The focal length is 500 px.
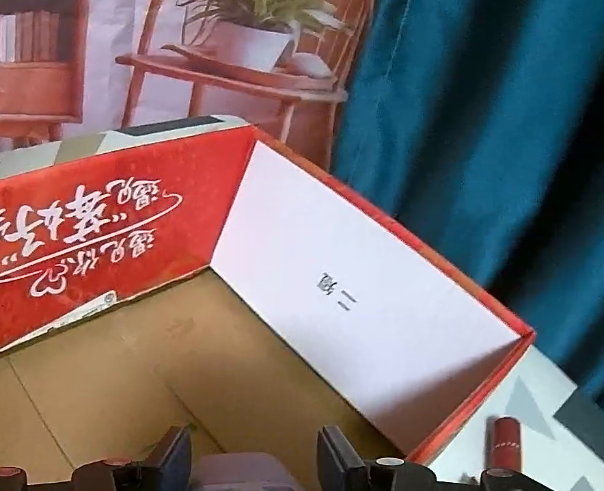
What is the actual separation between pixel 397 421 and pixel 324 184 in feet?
0.543

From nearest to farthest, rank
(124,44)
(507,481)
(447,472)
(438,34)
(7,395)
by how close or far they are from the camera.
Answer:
1. (507,481)
2. (7,395)
3. (447,472)
4. (438,34)
5. (124,44)

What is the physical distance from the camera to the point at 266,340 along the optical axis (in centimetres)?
38.1

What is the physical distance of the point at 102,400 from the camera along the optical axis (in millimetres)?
300

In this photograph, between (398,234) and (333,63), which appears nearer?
(398,234)

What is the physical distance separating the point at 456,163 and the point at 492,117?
0.223 feet

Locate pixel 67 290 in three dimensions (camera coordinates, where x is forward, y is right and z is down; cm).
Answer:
(31.4, -15.6, 2.7)

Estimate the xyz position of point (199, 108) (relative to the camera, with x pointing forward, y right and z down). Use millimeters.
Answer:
(1075, -217, -304)

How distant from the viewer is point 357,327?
0.334 meters

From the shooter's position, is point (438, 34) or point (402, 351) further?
point (438, 34)

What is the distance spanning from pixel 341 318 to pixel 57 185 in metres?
0.202

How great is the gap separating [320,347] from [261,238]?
91 mm

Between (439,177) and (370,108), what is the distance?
110mm

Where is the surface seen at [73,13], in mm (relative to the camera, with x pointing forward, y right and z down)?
(892, -449, -493)

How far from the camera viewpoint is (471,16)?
445 mm

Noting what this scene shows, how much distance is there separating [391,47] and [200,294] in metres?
0.327

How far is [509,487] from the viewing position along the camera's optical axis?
3.01 inches

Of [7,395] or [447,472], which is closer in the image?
[7,395]

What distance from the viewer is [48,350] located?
313mm

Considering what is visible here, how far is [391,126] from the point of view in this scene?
561 mm

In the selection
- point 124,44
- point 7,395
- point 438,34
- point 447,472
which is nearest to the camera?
point 7,395

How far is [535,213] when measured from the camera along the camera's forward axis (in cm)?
49.7

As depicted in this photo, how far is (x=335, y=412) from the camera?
345mm
